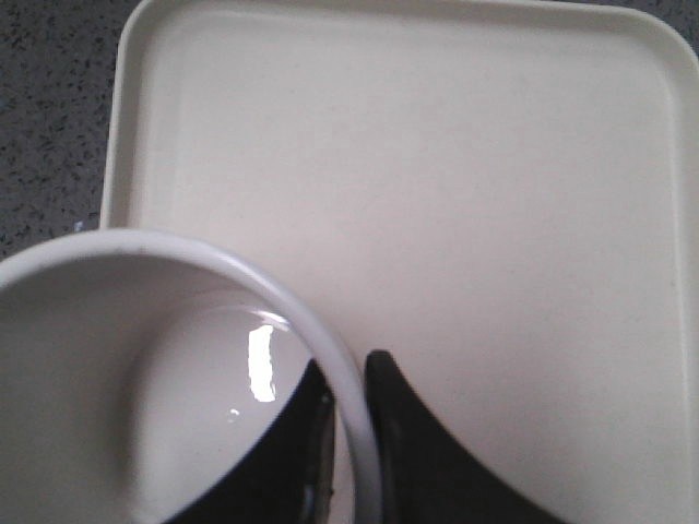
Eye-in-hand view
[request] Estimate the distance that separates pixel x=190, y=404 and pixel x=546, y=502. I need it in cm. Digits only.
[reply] 13.1
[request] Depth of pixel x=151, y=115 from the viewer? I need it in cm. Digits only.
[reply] 20.3
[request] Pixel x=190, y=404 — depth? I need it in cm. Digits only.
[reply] 16.3
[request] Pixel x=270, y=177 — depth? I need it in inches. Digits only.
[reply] 8.0
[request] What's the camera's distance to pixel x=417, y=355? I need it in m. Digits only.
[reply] 0.198
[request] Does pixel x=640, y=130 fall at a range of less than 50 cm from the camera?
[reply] Yes
